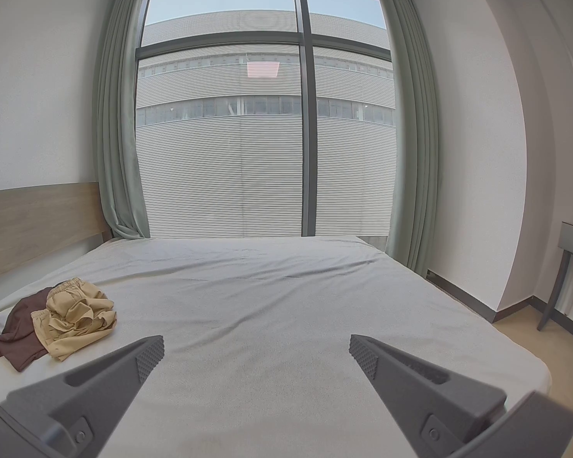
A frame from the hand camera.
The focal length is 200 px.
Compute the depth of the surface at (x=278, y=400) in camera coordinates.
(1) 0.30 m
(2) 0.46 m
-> (1)
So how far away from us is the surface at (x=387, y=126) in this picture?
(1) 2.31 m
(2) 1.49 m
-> (2)
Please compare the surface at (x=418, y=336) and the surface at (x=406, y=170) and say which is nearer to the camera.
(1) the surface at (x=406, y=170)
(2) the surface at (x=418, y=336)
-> (2)
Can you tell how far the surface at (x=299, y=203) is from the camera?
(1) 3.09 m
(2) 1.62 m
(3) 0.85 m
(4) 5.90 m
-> (2)
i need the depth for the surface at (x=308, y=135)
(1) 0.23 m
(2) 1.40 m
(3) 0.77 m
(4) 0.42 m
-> (2)
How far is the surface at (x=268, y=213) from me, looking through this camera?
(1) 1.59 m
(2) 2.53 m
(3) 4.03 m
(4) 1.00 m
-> (1)
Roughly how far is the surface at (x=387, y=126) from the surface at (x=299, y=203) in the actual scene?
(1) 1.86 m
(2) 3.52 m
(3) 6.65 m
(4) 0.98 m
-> (4)
